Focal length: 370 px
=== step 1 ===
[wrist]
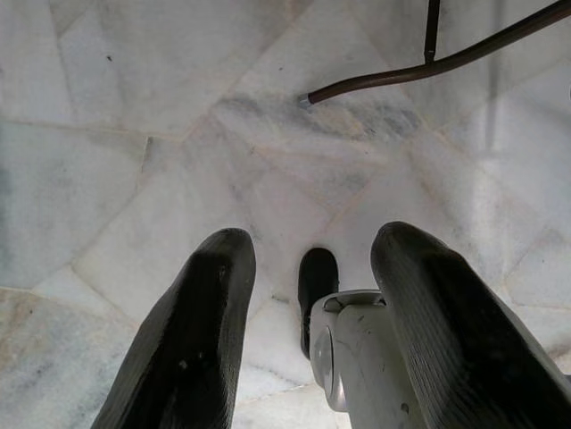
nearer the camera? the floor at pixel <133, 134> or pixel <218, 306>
Pixel <218, 306>.
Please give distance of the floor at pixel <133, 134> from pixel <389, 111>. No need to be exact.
48 cm.
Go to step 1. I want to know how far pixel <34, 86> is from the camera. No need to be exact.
69 cm.
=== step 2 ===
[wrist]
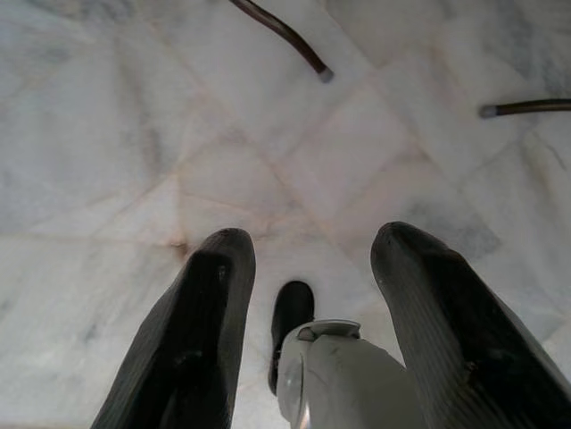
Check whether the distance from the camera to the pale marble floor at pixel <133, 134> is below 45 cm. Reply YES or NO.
NO.
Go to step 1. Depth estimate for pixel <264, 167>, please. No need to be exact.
67 cm.
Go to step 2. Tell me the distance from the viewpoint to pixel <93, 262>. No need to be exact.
63 cm.
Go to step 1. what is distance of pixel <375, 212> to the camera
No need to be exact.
66 cm.
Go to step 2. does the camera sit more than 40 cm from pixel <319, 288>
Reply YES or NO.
YES.
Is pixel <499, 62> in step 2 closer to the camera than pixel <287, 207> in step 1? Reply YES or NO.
NO.
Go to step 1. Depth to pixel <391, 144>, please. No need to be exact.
68 cm.
